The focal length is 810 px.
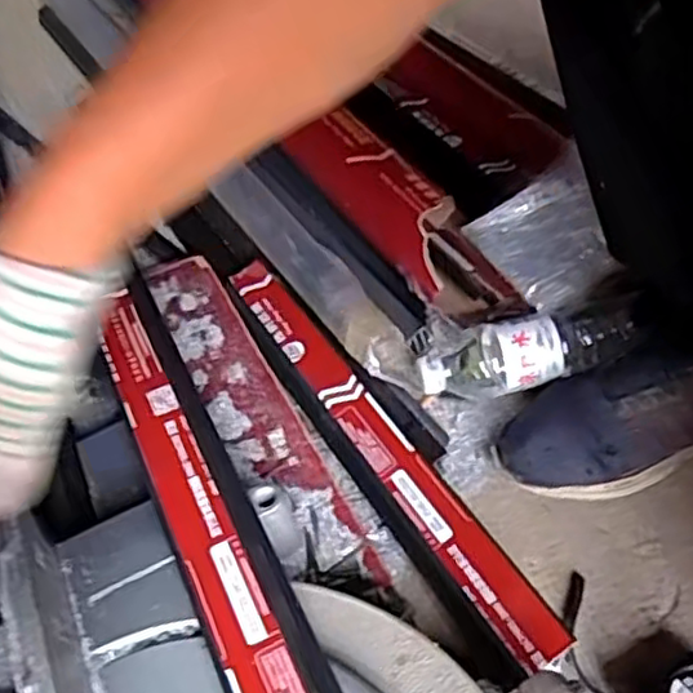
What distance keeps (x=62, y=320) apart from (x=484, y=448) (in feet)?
1.412

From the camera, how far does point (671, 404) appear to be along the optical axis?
0.591 m

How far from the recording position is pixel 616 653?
21.45 inches

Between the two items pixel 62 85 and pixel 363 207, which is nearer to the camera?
pixel 363 207

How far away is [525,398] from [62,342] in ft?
1.498

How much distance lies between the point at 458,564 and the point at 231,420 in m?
0.237

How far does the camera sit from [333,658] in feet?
1.522

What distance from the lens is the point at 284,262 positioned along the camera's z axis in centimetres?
75.7

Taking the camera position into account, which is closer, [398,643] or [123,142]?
[123,142]

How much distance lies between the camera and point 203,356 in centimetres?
74.1

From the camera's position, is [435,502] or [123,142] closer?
[123,142]

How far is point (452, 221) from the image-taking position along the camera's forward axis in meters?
0.788

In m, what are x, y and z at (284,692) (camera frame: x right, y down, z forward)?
(-0.032, 0.180, 0.423)

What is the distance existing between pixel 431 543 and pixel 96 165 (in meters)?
0.364

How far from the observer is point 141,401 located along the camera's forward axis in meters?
0.577

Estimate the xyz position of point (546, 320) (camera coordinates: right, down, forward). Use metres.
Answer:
(0.170, -0.022, 0.682)

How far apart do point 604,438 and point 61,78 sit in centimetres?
104.5

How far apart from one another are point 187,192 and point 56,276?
0.068 meters

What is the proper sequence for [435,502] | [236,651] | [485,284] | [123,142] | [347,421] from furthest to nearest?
[485,284] > [347,421] > [435,502] > [236,651] > [123,142]

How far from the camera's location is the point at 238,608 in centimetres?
46.1

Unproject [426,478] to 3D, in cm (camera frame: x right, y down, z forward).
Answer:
(6.0, 9.9, 60.7)

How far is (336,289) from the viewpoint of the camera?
717 mm

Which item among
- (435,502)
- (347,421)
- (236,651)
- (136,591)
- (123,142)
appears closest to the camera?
(123,142)
